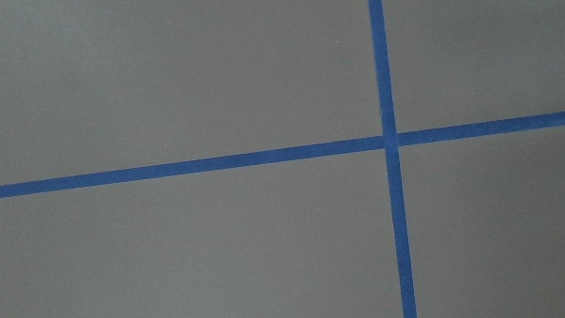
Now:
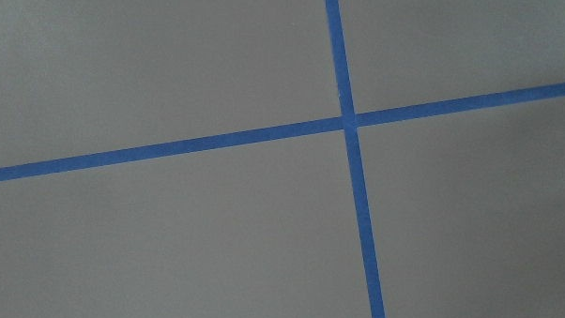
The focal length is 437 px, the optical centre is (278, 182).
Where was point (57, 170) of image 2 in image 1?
[108, 181]
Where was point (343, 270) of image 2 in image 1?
[380, 286]
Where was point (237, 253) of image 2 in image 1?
[276, 266]
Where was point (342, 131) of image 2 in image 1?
[383, 150]
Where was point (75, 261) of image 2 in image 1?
[124, 267]
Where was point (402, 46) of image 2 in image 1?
[447, 65]
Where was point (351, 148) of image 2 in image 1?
[391, 167]
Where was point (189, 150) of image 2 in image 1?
[232, 165]
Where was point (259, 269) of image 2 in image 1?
[297, 282]
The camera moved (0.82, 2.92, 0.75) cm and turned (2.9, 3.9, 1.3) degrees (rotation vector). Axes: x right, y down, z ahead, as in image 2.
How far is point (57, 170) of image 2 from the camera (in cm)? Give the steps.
Same point in image 1: (108, 181)
Lens distortion: small
With the camera's turn undone = (108, 181) rotated by (-2.9, -3.9, -1.3) degrees = (73, 208)
Shift in y = 208 − 170 = 38 px
Pixels from centre = 208 − 182 = 26 px
Depth = (focal length × move down − pixels from centre × move ahead) ÷ shift = (437 × 2.92 − 26 × 0.75) ÷ 38 = (1276.04 − 19.5) ÷ 38 = 1256.54 ÷ 38 = 33.1 cm
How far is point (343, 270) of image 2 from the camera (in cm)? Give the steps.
Same point in image 1: (380, 286)
Lens distortion: small
With the camera's turn undone = (380, 286) rotated by (-2.9, -3.9, -1.3) degrees = (353, 306)
Shift in y = 306 − 270 = 36 px
Pixels from centre = 306 − 182 = 124 px
Depth = (focal length × move down − pixels from centre × move ahead) ÷ shift = (437 × 2.92 − 124 × 0.75) ÷ 36 = (1276.04 − 93) ÷ 36 = 1183.04 ÷ 36 = 32.9 cm
